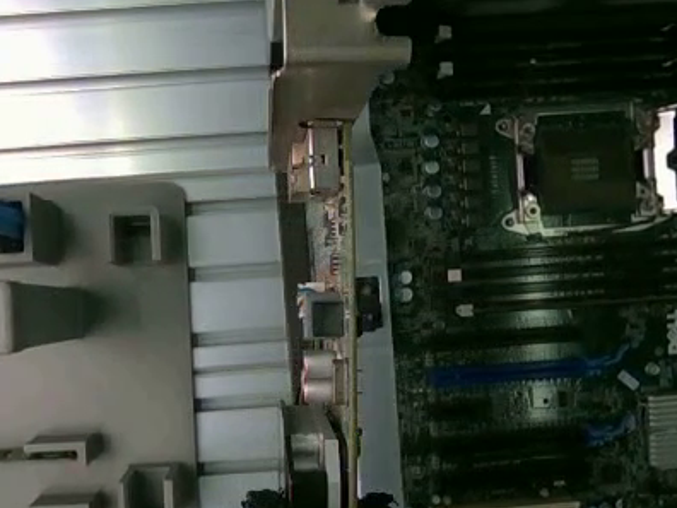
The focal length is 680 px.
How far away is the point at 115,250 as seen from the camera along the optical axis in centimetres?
35.7

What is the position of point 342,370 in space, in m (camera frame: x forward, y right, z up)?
(0.156, 0.001, -0.027)

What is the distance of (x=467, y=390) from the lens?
39.7cm

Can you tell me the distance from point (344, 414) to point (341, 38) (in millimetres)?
80

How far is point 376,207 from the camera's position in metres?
0.247

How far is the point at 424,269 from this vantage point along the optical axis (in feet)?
1.307

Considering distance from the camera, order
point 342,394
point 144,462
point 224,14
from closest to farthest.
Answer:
point 342,394 < point 144,462 < point 224,14

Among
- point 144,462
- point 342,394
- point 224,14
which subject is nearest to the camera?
point 342,394

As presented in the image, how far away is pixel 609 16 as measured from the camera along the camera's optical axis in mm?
417

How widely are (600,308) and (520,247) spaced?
6.1 cm

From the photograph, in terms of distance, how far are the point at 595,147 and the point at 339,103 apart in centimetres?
30.6

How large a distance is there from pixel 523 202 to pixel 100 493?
305 mm

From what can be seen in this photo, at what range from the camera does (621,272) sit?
411 millimetres

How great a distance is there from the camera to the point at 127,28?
408 millimetres

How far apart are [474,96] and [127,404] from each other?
27.3 centimetres

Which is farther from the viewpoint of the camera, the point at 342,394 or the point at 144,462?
the point at 144,462

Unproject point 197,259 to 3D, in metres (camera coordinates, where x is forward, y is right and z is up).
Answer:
(0.404, -0.085, -0.003)

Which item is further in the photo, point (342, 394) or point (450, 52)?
point (450, 52)

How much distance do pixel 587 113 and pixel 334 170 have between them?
1.016 feet

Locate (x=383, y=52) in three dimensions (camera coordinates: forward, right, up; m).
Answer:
(0.134, 0.008, 0.038)

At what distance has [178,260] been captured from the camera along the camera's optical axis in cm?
39.8

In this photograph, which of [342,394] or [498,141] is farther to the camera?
[498,141]

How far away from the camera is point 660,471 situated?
0.407 m
